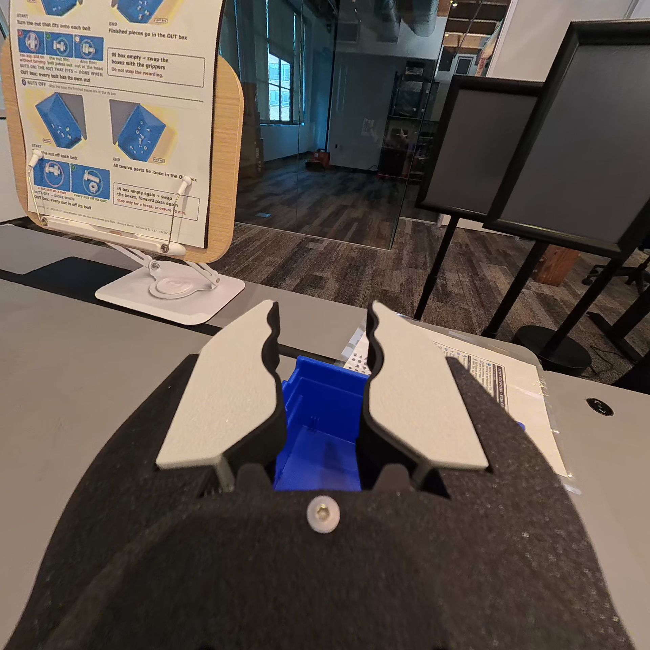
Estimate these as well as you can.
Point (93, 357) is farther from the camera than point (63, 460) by 10.5 cm.
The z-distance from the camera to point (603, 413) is 42.8 cm.
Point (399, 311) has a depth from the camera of 185.5 cm.
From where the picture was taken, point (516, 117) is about 65.5 cm away.
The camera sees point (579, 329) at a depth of 189.2 cm.
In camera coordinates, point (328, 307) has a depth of 53.4 cm.
